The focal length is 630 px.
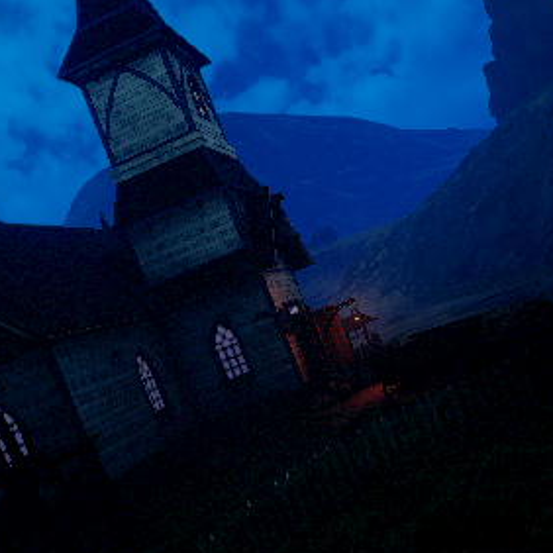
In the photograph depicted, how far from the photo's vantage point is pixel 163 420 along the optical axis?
64.2 ft

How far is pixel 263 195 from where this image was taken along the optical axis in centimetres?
2258

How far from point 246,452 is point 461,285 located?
3874 cm

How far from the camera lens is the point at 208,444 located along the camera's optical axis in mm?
21822

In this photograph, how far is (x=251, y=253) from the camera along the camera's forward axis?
2077 centimetres

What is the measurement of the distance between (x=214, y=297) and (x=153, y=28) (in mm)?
8857

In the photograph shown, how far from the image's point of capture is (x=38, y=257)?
22.1m

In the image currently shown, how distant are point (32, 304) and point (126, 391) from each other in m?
3.52

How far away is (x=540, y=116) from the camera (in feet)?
184

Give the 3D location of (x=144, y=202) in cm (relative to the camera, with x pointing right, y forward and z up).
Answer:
(-426, 2199, 235)

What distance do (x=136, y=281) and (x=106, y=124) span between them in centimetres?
537

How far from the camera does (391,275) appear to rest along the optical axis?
6389 cm

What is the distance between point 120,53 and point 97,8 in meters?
2.21

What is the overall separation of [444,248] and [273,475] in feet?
159

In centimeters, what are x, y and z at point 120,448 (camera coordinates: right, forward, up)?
(-410, 1726, -470)

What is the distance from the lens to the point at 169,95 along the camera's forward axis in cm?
2200

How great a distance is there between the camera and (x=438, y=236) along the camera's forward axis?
201 feet

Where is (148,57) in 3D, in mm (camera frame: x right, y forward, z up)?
(-4069, 22214, 7140)
